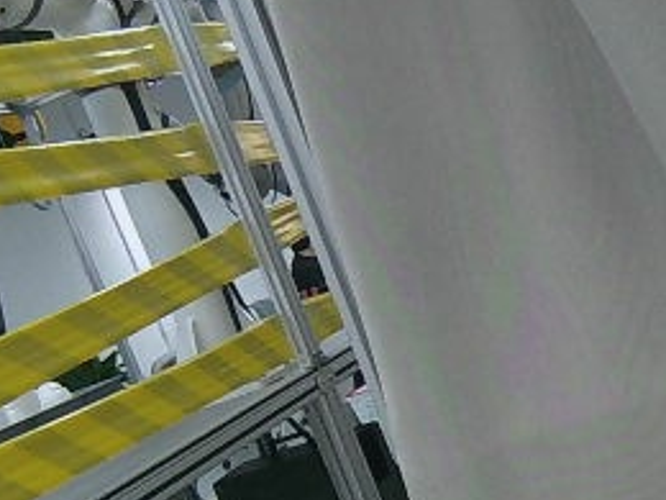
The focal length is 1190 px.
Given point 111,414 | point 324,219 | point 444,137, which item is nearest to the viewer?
point 444,137

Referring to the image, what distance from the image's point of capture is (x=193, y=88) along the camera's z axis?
231.1cm

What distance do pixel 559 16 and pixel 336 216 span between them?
23.6 cm

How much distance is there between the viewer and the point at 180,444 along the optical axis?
1.843 m

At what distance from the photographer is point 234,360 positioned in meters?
2.131

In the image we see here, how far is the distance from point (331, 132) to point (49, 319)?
859 mm

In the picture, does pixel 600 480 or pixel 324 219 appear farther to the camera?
pixel 324 219

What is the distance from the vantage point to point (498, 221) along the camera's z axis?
3.163ft

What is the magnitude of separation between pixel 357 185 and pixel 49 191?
96.7 cm

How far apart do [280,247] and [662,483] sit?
147.6cm

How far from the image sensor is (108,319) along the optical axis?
1839 millimetres

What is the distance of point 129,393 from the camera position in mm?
1823

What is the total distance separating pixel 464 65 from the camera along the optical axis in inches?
38.55

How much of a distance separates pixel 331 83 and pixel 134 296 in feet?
3.315

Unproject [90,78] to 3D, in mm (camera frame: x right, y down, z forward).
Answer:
(-387, -274, 2069)

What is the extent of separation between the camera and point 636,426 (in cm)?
92.1

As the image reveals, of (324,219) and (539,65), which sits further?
(324,219)

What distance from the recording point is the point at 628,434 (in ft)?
3.030

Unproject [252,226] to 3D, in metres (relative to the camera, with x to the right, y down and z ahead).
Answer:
(-0.148, -0.041, 2.301)

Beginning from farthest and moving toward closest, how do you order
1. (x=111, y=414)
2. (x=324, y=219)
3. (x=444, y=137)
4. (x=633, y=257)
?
(x=111, y=414) → (x=324, y=219) → (x=444, y=137) → (x=633, y=257)

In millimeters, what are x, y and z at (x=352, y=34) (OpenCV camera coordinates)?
(17, -171, 991)

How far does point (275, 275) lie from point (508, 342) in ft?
4.527

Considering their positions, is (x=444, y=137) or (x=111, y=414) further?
(x=111, y=414)
